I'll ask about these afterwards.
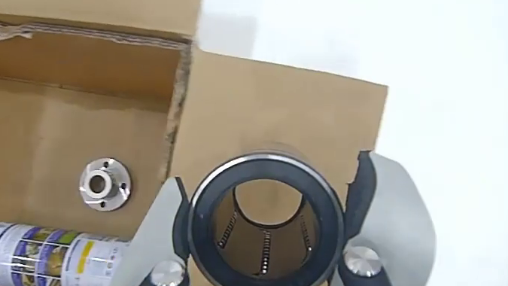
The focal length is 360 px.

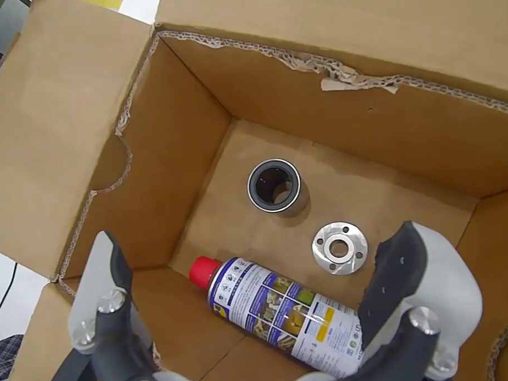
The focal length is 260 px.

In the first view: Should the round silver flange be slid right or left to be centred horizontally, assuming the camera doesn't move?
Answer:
right
